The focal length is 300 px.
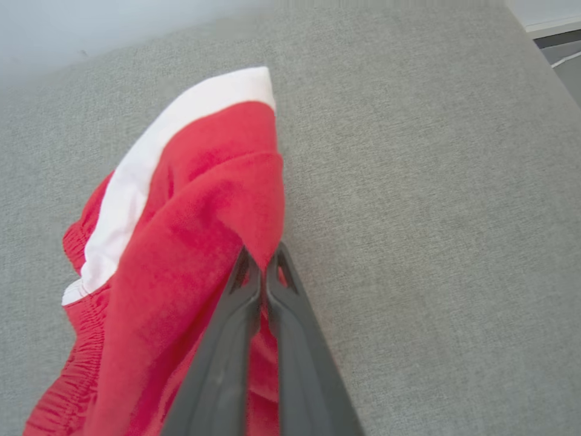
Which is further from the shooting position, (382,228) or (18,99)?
(18,99)

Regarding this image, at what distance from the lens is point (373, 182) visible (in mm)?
205

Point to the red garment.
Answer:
[189, 218]

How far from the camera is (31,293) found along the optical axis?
194 millimetres

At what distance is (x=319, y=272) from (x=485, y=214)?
4.47 inches

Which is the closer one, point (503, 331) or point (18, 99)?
point (503, 331)

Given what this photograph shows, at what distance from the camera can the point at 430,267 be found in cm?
18.7

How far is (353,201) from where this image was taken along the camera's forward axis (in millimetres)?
201

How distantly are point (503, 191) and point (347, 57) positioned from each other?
15.3 centimetres

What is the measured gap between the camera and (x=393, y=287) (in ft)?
0.606

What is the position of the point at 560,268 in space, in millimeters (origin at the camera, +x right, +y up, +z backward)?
(166, -31, -186)

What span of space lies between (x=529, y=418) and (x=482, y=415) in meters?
0.027

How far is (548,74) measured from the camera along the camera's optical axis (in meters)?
0.233

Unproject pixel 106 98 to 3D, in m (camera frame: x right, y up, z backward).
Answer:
(-0.161, 0.105, -0.250)

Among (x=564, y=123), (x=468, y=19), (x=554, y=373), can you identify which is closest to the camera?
(x=554, y=373)

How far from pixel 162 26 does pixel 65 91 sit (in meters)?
0.171

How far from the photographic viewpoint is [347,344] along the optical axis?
177 millimetres

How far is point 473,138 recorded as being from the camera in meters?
0.213
